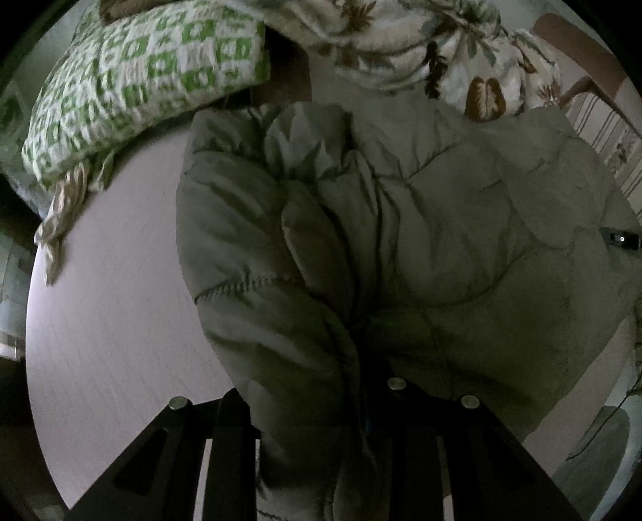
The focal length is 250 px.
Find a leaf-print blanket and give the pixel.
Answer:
(421, 52)

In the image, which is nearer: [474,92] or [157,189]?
[157,189]

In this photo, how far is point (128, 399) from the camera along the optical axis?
16.7cm

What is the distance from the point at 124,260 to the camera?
8.98 inches

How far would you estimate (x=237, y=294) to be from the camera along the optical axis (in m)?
0.092

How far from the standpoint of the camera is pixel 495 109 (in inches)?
12.99

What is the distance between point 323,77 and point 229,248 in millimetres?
376

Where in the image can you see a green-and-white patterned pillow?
[133,88]

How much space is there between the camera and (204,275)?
9.9 centimetres

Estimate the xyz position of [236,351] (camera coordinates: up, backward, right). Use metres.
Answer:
(-0.027, -0.081, -0.030)

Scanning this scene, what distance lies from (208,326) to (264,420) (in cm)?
4.3

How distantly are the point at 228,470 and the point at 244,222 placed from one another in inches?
3.71

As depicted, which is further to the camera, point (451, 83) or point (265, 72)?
point (451, 83)

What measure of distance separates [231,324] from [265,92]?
0.416m

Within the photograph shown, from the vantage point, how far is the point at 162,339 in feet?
0.644

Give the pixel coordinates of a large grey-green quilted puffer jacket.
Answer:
(421,225)

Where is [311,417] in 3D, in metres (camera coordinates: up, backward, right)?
(-0.047, -0.072, -0.003)

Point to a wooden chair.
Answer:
(582,72)

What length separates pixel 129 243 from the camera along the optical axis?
0.778 ft

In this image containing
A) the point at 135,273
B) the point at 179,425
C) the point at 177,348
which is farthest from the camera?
the point at 135,273

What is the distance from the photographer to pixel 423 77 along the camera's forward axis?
294mm
